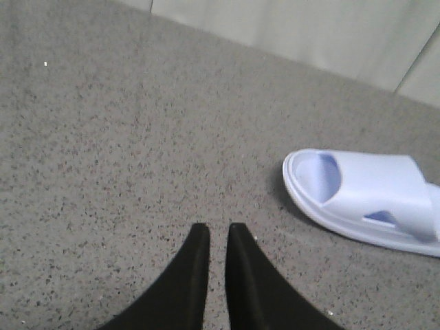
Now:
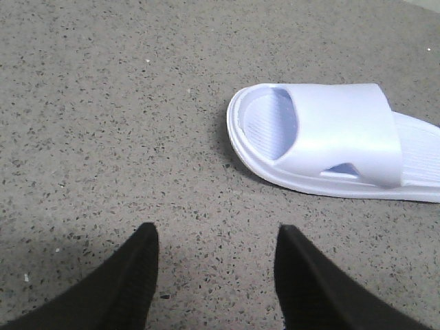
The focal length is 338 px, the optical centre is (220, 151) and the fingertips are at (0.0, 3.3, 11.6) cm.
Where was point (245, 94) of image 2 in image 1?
[297, 154]
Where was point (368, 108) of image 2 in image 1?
[401, 172]
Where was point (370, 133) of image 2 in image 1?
[404, 189]
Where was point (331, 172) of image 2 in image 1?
[372, 219]
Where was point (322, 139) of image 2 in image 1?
[362, 190]
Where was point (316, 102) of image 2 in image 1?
[357, 163]
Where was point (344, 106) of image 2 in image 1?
[381, 169]
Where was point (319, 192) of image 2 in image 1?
[361, 238]
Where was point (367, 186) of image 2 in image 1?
[405, 237]
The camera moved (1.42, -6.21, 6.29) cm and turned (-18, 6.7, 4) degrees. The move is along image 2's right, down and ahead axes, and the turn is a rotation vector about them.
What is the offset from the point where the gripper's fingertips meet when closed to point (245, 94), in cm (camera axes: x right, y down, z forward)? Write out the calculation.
Match in image 1: (297, 154)
Lens distortion: small
Without the rotation = (297, 154) rotated by (18, -6.7, -4) degrees = (255, 41)
Shift in y = 41 - 94 = -53 px
Pixels from centre = 41 - 151 = -110 px
Depth = (focal length * move down - pixels from centre * move ahead) / shift = (338 * (-6.21) - (-110) * 6.29) / (-53) = (-2098.98 - (-691.9)) / (-53) = -1407.08 / (-53) = 26.5 cm
Right of the camera = (x - centre x) * depth / focal length = (245 - 220) * 26.5 / 338 = 2.0 cm
Down from the camera = (y - centre y) * depth / focal length = (94 - 151) * 26.5 / 338 = -4.5 cm
From the fingertips = (right, down, depth) - fingertips = (2.0, -4.5, 26.5) - (0.0, 3.3, 11.6) = (2.0, -7.8, 14.9) cm
Would the fingertips close on that exact spot? no
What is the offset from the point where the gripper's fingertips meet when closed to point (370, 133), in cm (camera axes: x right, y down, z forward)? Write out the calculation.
Match in image 1: (404, 189)
Lens distortion: small
Without the rotation = (404, 189) rotated by (18, -6.7, -4) degrees = (357, 71)
Shift in y = 71 - 133 = -62 px
Pixels from centre = 71 - 151 = -80 px
Depth = (focal length * move down - pixels from centre * move ahead) / shift = (338 * (-6.21) - (-80) * 6.29) / (-62) = (-2098.98 - (-503.2)) / (-62) = -1595.78 / (-62) = 25.7 cm
Right of the camera = (x - centre x) * depth / focal length = (370 - 220) * 25.7 / 338 = 11.4 cm
Down from the camera = (y - centre y) * depth / focal length = (133 - 151) * 25.7 / 338 = -1.4 cm
From the fingertips = (right, down, depth) - fingertips = (11.4, -1.4, 25.7) - (0.0, 3.3, 11.6) = (11.4, -4.7, 14.1) cm
Would the fingertips close on that exact spot? no
